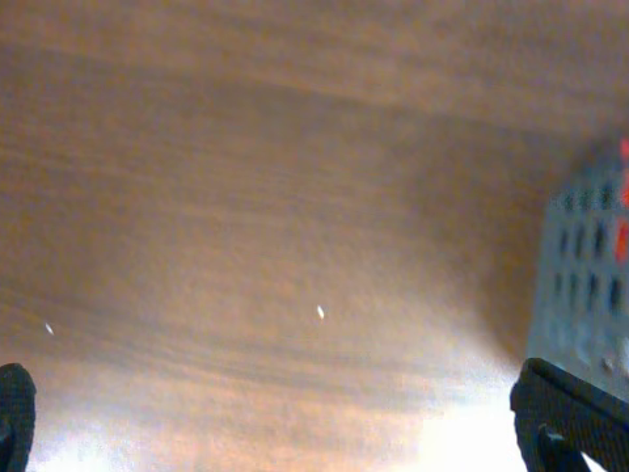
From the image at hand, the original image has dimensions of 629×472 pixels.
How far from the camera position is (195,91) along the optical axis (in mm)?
384

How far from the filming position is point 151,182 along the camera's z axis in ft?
1.248

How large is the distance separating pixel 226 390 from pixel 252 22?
0.335m

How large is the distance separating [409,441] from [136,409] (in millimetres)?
248

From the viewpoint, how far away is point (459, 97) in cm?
39.5

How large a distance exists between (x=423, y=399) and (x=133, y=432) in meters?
0.265

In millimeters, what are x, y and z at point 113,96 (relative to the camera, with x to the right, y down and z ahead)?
(-184, -127, 380)

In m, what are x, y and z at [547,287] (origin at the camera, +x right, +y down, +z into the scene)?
(0.202, 0.045, 0.375)

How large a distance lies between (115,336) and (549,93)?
45.6cm

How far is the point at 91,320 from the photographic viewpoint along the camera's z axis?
0.375 m

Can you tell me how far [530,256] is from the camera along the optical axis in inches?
15.58

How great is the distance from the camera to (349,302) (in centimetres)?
38.7

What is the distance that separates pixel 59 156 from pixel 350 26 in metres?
0.291

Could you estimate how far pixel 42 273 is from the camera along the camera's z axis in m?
0.374

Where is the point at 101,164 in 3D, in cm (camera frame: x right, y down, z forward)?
(-19.4, -6.5, 37.8)

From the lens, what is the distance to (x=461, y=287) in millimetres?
392

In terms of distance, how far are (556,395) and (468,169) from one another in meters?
0.339

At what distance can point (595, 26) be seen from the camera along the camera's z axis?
403 millimetres
